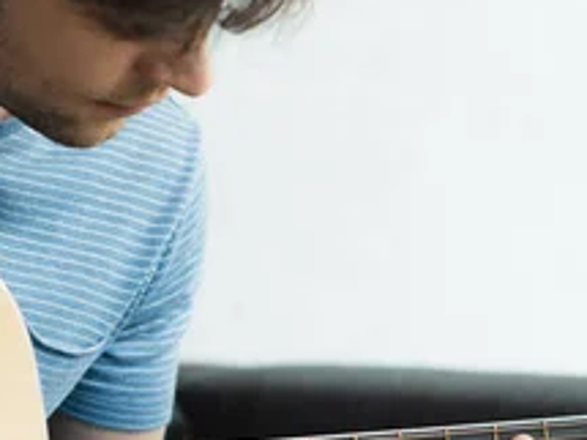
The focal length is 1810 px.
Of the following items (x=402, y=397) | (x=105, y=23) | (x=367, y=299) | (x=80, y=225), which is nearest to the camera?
(x=105, y=23)

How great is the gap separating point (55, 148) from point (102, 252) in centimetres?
8

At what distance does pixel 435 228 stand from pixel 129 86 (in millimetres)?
1201

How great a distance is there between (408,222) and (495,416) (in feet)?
1.89

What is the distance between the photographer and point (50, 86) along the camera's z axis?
42.6 inches

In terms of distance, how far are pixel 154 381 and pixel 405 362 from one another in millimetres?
938

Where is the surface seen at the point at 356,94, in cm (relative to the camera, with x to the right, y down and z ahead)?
(8, -15, 223)

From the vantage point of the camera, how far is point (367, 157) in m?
2.23

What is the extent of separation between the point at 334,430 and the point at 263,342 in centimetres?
40

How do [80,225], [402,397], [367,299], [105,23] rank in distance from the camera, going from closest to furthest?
[105,23] → [80,225] → [402,397] → [367,299]

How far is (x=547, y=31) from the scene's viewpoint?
2.27 m

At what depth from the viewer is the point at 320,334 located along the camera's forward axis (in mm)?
2215

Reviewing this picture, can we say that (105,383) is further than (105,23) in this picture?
Yes

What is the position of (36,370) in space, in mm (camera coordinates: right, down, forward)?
(-159, 93, 1118)

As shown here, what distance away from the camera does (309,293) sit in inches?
87.0

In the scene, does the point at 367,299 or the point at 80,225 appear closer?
the point at 80,225

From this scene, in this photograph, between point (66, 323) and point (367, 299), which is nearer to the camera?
point (66, 323)

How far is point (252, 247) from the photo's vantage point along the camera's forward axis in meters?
2.19

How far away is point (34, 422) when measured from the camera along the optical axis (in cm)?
107

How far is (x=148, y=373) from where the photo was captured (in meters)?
1.33

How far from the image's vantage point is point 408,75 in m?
2.24

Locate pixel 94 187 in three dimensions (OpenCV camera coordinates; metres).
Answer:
(-0.14, -0.02, 1.24)

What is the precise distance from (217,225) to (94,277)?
95 centimetres
